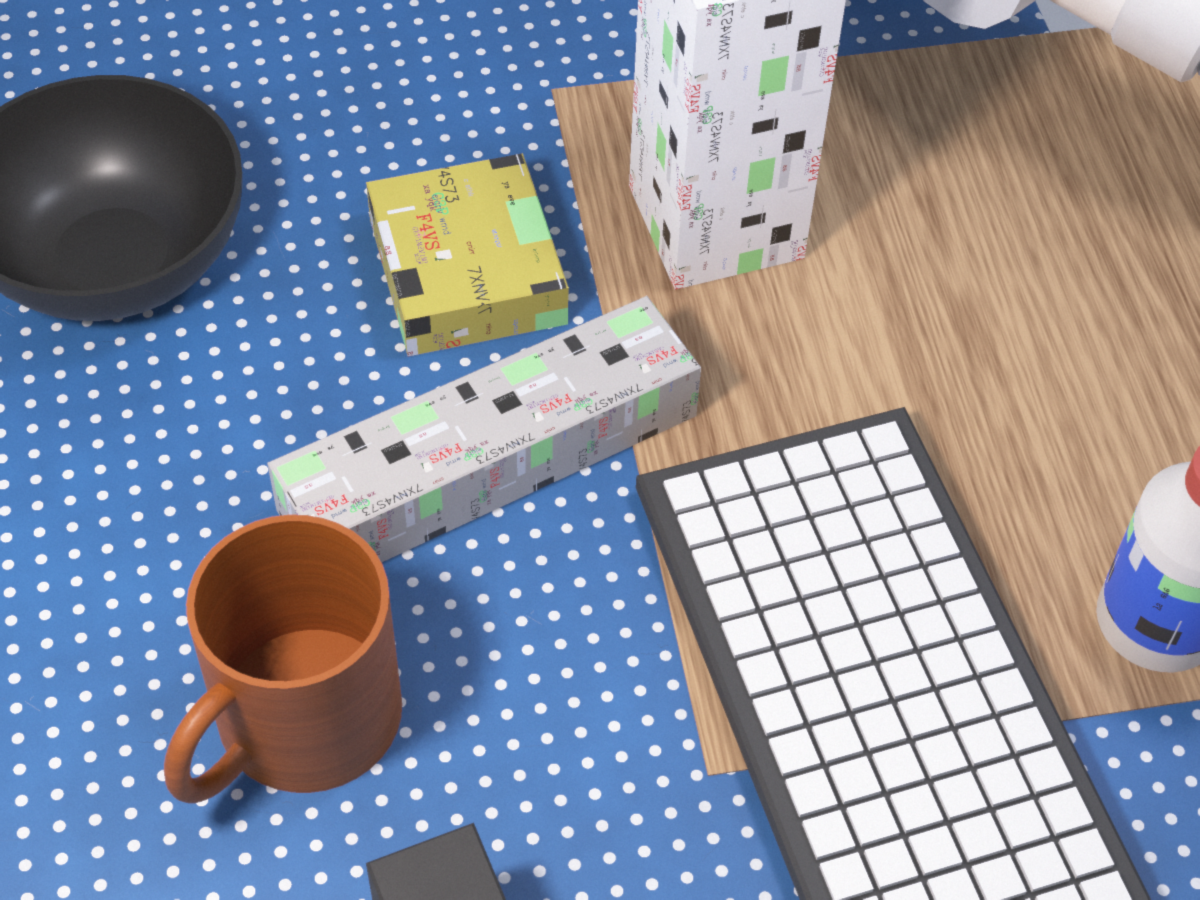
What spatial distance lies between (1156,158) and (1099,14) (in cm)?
13.0

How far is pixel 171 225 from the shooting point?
101.1 centimetres

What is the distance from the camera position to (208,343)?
38.41 inches

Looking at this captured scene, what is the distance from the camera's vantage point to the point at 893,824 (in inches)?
32.40

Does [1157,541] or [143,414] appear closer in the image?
[1157,541]

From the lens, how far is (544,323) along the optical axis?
0.980 meters

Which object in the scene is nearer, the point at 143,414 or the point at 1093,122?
the point at 143,414

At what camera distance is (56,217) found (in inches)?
39.81

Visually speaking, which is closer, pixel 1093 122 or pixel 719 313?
pixel 719 313

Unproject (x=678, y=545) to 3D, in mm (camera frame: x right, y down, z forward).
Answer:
(34, 42, 899)

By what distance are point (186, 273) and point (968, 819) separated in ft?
1.386

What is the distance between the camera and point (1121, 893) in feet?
2.652

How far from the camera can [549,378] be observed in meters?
0.918

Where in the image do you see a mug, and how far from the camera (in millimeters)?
[289,630], 881 millimeters

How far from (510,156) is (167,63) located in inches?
8.06

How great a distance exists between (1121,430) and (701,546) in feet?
0.696

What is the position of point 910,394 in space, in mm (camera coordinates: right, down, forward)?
(145, -26, 966)

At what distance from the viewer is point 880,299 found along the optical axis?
3.275 feet
